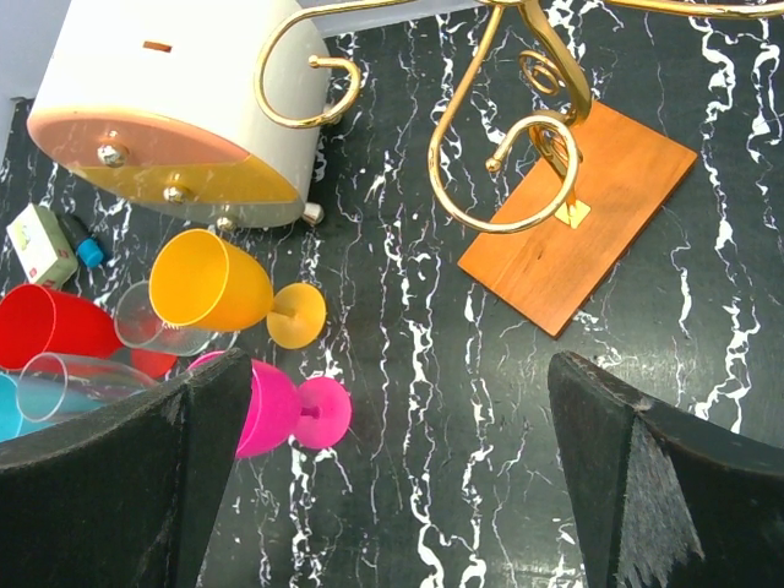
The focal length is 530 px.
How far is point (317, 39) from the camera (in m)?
0.525
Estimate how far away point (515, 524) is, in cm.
47.4
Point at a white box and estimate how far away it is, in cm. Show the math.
Location: (43, 250)
Endpoints: (20, 258), (64, 236)
Size in the image = sqrt((64 - 20)^2 + (258 - 236)^2) = 49 px
Actual size ≈ 6.4 cm
Distance = focal length * actual size / size in the image = 530 * 6.4 / 49 = 69.2 cm
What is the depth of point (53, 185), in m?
0.775
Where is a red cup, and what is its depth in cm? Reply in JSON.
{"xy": [21, 337], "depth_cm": 52.1}
